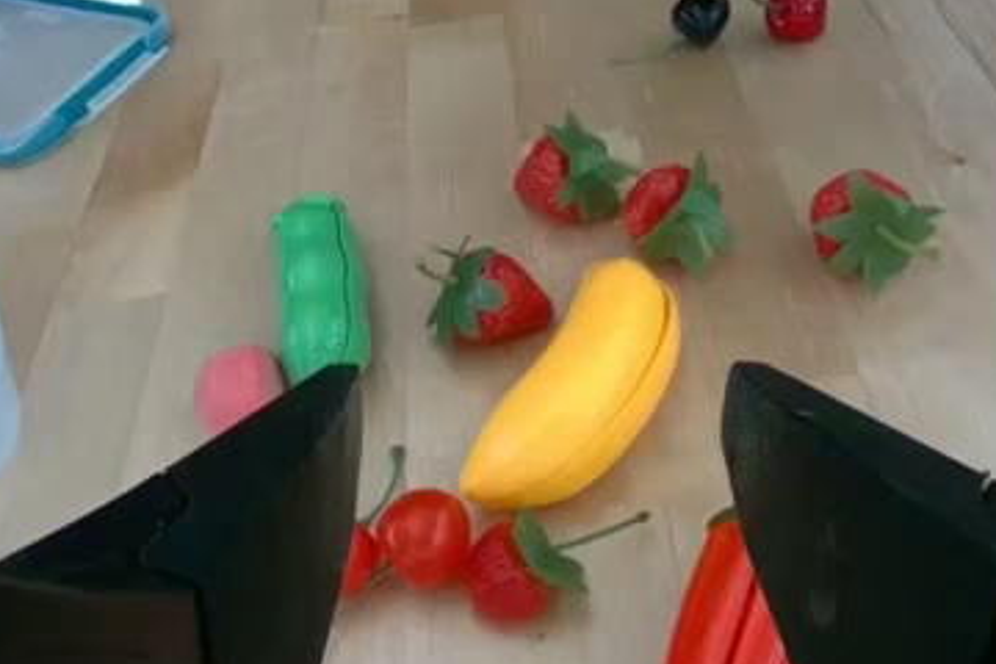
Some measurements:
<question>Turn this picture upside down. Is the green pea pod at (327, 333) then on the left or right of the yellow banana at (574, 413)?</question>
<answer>Right</answer>
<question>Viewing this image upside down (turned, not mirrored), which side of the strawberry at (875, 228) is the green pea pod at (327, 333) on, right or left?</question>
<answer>Right</answer>
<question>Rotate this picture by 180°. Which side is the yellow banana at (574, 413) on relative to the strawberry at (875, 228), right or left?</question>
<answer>Right</answer>
